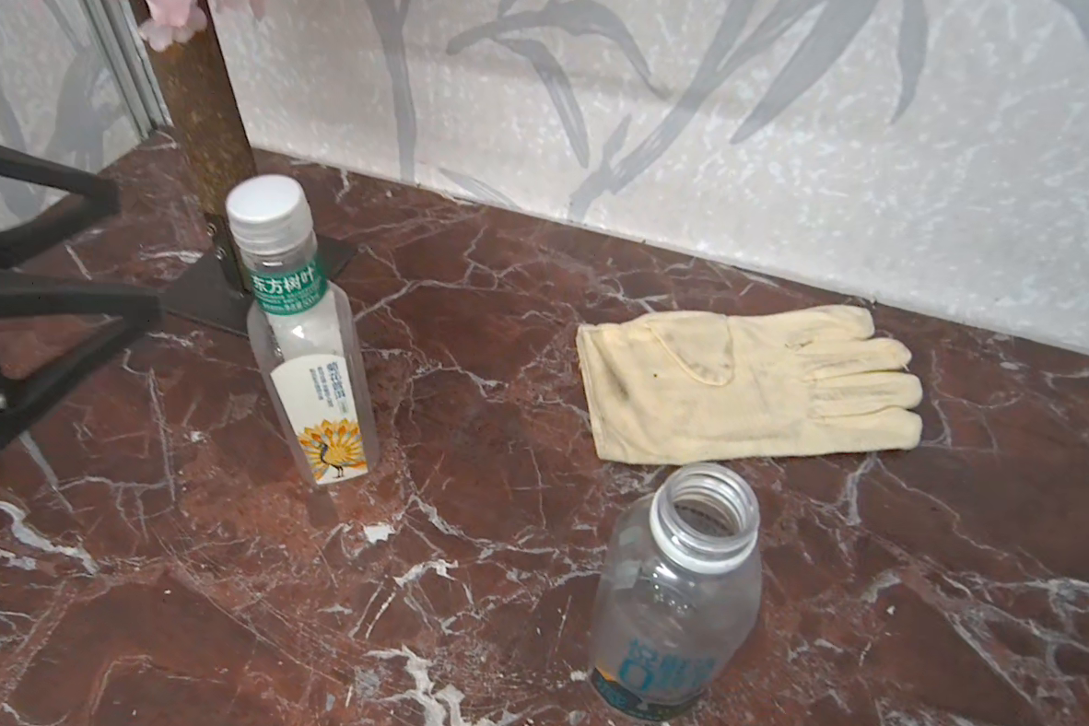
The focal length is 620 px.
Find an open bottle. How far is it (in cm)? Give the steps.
Location: (677, 609)
Endpoints: (599, 578), (761, 605)
Size in the image = √((761 − 599)² + (605 − 578)²) = 164 px
Physical size ≈ 7.0 cm
Depth = focal length × physical size / size in the image = 620 × 7.0 / 164 = 26.5 cm
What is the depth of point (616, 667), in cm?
31.0
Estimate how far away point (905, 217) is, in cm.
52.4
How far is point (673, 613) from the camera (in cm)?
26.3
